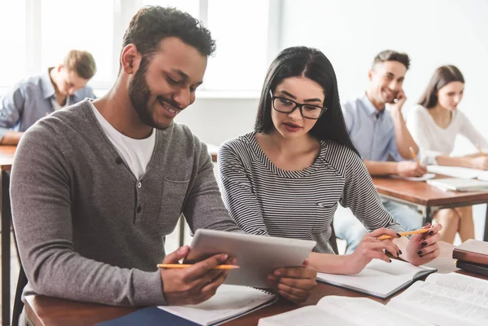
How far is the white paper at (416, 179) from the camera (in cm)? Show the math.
Endpoints: (390, 177), (435, 174)
Physical size ≈ 23.3 cm
Apparent size = sqrt((435 - 390)^2 + (177 - 174)^2) = 45 px
Focal length ≈ 570 px
Distance from the camera = focal length * physical size / apparent size = 570 * 23.3 / 45 = 295.1 cm
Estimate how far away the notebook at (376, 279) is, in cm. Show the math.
Endpoints: (317, 273), (433, 272)
Physical size ≈ 28.4 cm
Apparent size = sqrt((433 - 317)^2 + (273 - 272)^2) = 116 px
Distance from the camera = focal length * physical size / apparent size = 570 * 28.4 / 116 = 139.6 cm
